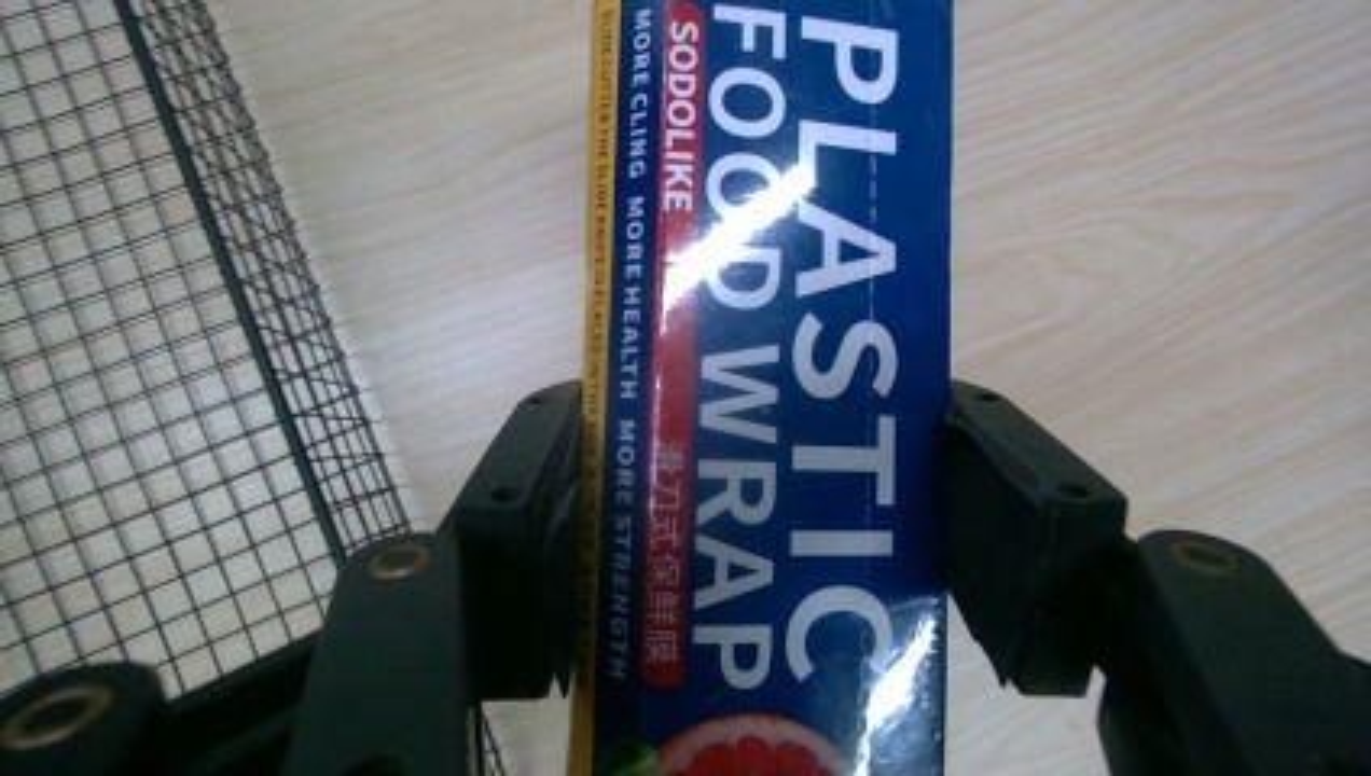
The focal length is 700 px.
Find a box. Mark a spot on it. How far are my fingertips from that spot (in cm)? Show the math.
Where the fingertips would meet: at (745, 435), depth: about 11.4 cm
Box: at (758, 667), depth: about 8.5 cm
Ahead = object depth - fingertip depth = 8.5 - 11.4 = -2.9 cm
Right of the fingertips: about -0.1 cm
Down from the fingertips: about 2.6 cm
Distance = sqrt(ahead^2 + right^2 + down^2) = sqrt((-2.9)^2 + (-0.1)^2 + 2.6^2) = 3.9 cm
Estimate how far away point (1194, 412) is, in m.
0.30
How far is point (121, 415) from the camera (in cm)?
24.6
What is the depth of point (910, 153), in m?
0.10
